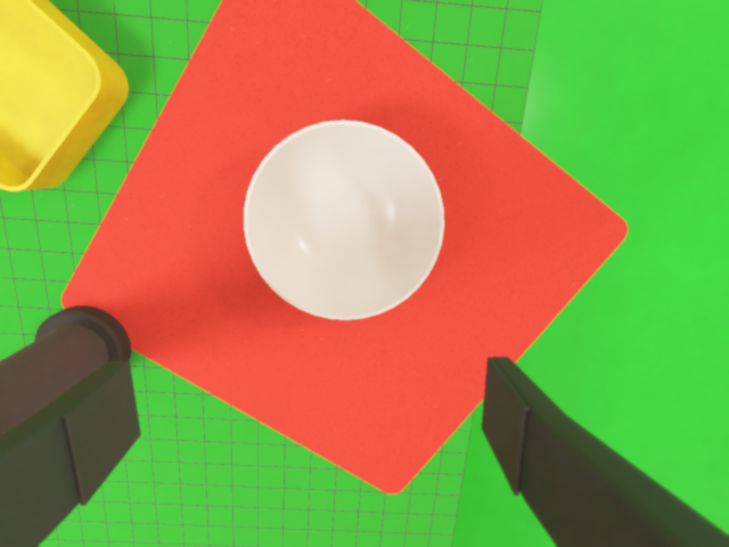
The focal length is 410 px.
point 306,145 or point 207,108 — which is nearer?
point 306,145

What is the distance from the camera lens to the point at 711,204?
42.76 inches

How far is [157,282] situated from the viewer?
0.428 m

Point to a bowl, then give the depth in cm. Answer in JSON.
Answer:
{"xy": [343, 220], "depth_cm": 41.0}

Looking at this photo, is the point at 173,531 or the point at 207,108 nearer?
the point at 207,108

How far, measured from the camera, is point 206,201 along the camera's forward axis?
15.99 inches

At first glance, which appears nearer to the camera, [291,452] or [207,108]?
[207,108]

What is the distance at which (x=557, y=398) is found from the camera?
1238 mm

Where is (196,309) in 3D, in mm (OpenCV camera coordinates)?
(-179, 38, 437)

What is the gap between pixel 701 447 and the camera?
129.9 cm

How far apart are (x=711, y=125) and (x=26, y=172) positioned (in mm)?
1384

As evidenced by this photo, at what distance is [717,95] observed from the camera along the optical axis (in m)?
1.011

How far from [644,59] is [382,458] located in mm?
1100

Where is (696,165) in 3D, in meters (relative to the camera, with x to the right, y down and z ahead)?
(0.857, -0.278, 1.057)

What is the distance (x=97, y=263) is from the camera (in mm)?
421

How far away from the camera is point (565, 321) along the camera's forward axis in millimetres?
1170

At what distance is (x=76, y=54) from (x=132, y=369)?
12.45 inches

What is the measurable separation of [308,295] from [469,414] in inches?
9.69
